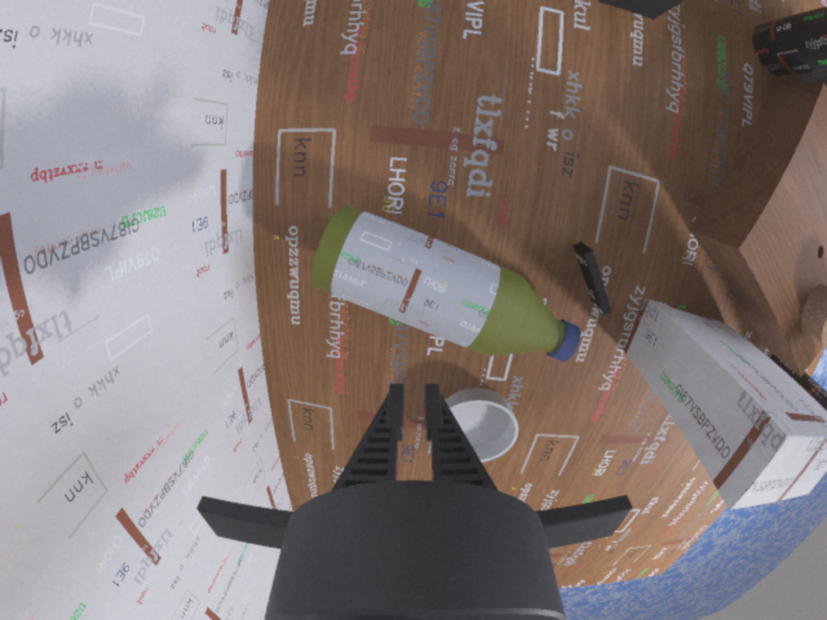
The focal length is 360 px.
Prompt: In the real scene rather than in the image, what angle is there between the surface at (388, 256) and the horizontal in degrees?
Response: 32°

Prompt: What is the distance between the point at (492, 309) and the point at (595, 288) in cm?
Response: 9 cm

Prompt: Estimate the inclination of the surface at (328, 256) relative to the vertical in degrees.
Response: 83°

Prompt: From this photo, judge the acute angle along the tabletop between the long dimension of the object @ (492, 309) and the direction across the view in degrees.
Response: 21°

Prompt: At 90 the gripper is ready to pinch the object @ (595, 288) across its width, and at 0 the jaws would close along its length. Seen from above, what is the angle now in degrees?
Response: 62°

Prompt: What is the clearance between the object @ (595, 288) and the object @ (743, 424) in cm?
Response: 4 cm

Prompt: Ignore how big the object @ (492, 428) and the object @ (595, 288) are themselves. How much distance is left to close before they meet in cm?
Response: 11 cm

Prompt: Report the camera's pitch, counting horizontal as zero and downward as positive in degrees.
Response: 66°

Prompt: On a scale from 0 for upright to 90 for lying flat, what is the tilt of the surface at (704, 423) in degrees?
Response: 0°

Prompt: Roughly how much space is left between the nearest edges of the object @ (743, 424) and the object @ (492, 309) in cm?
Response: 7 cm

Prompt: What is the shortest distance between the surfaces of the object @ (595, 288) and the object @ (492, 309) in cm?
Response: 2 cm

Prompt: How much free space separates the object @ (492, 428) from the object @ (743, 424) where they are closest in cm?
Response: 12 cm

